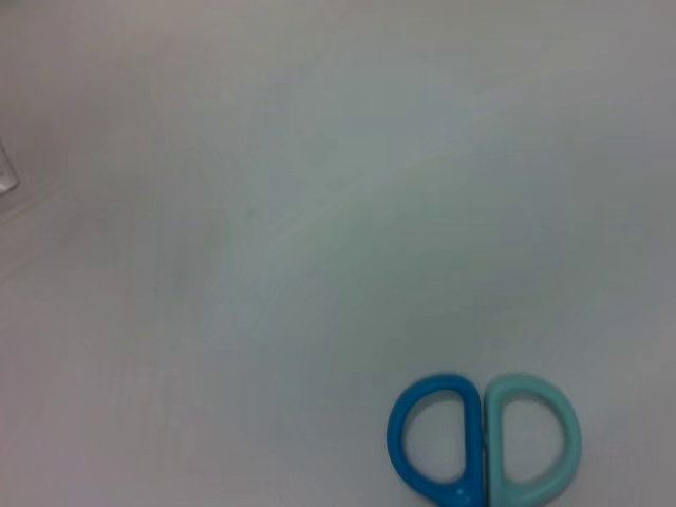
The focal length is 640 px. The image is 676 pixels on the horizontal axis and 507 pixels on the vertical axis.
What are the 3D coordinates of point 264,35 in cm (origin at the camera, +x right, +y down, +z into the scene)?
(-2.0, -6.5, 19.2)

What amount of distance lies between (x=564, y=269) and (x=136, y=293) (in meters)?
0.125

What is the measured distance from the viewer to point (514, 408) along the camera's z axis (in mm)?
186

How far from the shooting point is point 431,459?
0.615ft

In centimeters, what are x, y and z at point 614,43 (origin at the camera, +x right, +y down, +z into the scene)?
(8.1, -6.1, 18.6)

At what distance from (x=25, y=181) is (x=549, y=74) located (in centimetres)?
15.8

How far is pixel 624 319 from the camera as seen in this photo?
18.5cm

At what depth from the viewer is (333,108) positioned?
7.49 inches

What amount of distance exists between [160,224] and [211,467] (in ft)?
0.242

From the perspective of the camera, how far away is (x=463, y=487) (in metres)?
0.181

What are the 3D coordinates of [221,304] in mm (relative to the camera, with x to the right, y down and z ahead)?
(-33, 15, 192)

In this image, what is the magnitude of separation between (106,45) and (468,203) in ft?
0.386

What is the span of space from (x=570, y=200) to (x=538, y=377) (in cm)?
5.2

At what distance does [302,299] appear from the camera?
0.190 metres

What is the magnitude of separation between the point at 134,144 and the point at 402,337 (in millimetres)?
98

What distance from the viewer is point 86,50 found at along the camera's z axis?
7.67 inches

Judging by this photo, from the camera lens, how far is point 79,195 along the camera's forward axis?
0.195 meters

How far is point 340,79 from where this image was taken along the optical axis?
0.624ft
